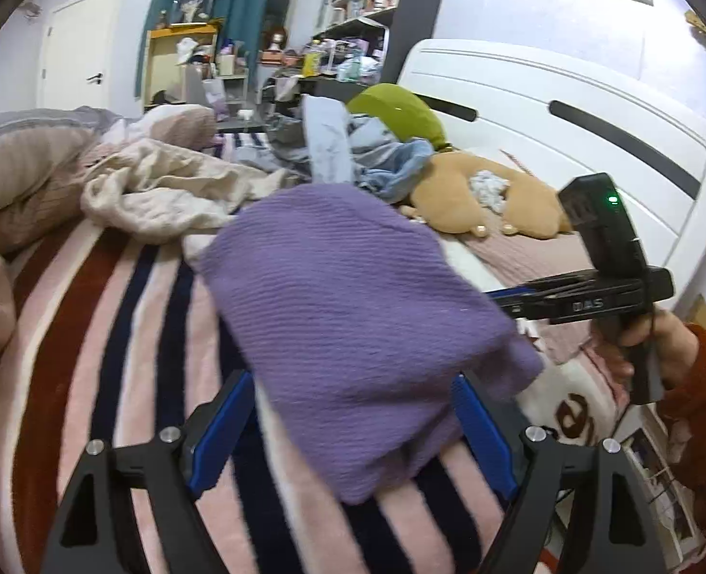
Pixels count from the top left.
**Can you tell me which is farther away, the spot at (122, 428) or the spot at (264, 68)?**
The spot at (264, 68).

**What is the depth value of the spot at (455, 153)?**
Roughly 24.4 inches.

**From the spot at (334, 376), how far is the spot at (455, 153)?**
Roughly 24.8 inches.

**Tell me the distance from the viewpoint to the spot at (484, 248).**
Roughly 19.9 inches.

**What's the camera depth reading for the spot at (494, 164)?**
Roughly 23.2 inches.

